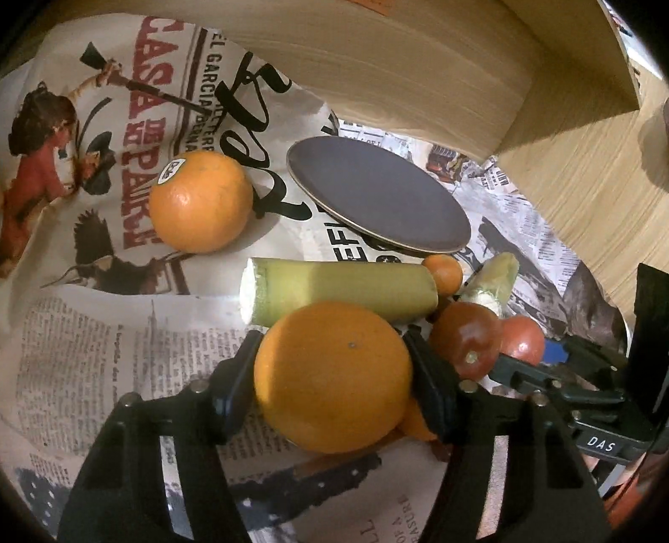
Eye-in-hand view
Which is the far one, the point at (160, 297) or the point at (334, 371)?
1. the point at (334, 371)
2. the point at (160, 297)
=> 2
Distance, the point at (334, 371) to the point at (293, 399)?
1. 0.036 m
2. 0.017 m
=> 2
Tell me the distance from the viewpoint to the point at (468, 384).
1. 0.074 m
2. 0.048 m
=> 1
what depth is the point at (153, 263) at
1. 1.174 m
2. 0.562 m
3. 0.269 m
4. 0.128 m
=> 4
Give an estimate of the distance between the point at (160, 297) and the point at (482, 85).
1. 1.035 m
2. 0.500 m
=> 2
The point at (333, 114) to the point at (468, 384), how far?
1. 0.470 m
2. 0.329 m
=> 2
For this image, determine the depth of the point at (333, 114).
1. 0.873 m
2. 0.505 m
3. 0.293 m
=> 3
